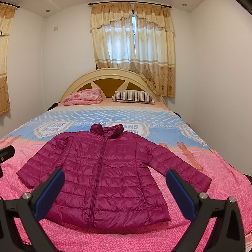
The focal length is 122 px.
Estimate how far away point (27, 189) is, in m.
0.347
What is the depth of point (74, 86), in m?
2.031
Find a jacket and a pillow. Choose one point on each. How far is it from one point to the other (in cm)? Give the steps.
Jacket: pixel (106, 174), depth ≈ 43.2 cm
Pillow: pixel (133, 96), depth ≈ 170.0 cm
Difference in the image plane ≈ 77.9 cm
Depth difference = 170.0 − 43.2 = 126.8 cm
Total distance = √(difference in the image plane² + depth difference²) = √(77.9² + 126.8²) = 148.8 cm
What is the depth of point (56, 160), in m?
0.481
